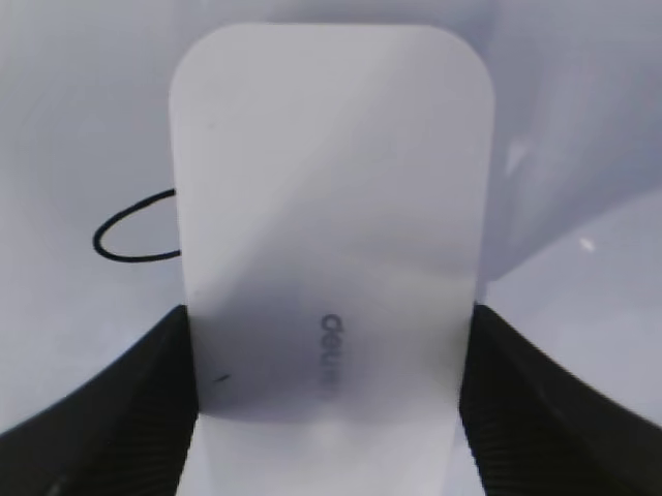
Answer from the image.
the eraser at (332, 208) depth ... 100 mm
the surface at (196, 173) range from camera ... 98 mm
distance from camera to the surface at (418, 218) ... 101 mm
sensor-to-surface at (292, 97) distance ... 94 mm
the surface at (503, 67) camera distance ... 121 mm
